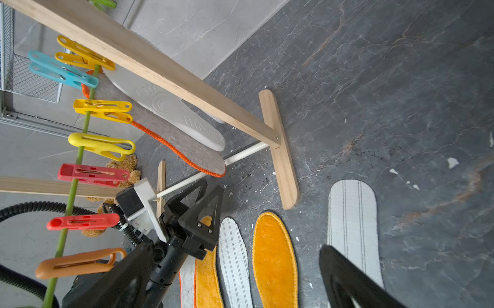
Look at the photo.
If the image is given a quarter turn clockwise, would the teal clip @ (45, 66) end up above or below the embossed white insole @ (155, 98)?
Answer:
above
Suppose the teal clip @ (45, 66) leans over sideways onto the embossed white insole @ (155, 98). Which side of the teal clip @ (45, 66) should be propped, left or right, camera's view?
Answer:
right
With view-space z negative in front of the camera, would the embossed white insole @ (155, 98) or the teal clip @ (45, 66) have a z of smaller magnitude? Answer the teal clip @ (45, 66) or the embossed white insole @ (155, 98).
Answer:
the teal clip
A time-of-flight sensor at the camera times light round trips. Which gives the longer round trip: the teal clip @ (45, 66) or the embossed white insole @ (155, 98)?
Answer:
the embossed white insole
